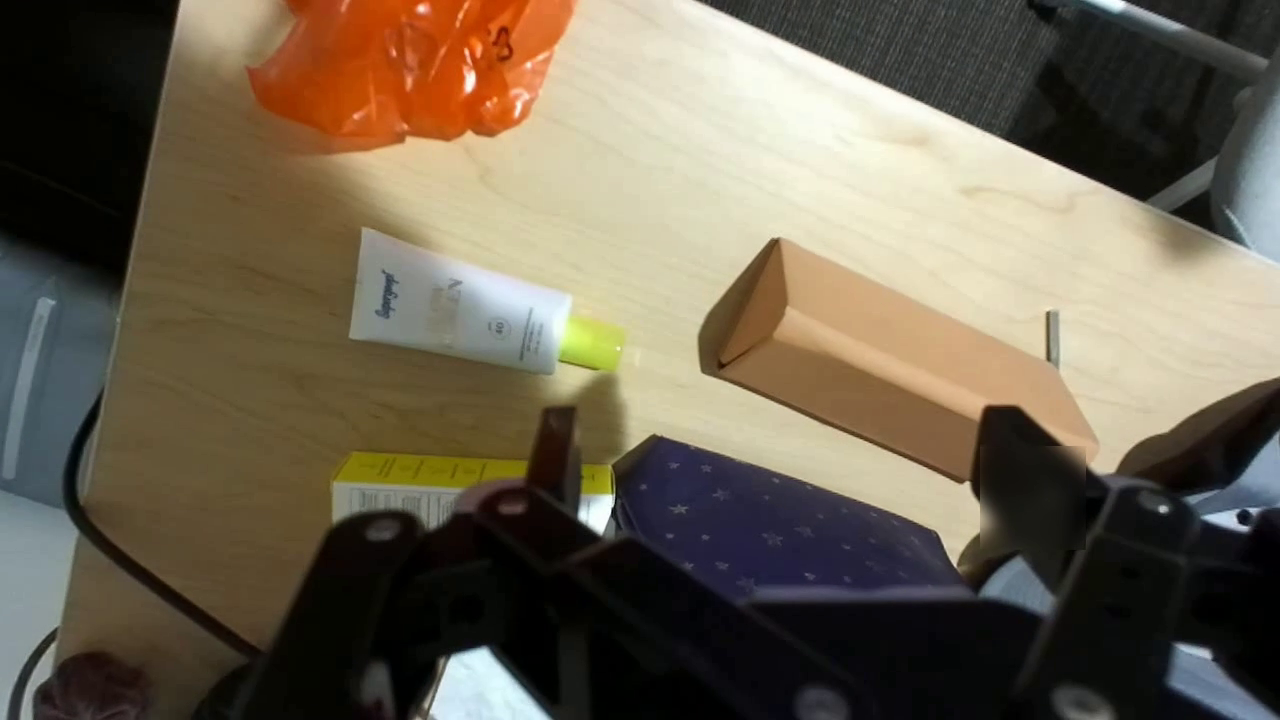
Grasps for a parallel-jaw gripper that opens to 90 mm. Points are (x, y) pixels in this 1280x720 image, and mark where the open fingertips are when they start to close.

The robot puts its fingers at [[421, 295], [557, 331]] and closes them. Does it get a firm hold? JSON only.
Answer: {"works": false, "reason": "too_narrow"}

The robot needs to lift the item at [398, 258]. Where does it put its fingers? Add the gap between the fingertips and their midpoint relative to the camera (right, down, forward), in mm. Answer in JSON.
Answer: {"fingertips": [[475, 376], [506, 247]], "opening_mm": 65, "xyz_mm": [-73, -23, 345]}

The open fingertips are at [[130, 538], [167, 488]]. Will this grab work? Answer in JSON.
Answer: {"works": false, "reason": "finger_hits_object"}

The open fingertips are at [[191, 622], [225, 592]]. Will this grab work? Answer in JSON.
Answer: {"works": true}

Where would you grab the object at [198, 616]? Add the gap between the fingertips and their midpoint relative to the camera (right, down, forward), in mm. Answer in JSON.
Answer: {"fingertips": [[165, 612], [210, 571]], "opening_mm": 36, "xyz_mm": [-239, 120, 384]}

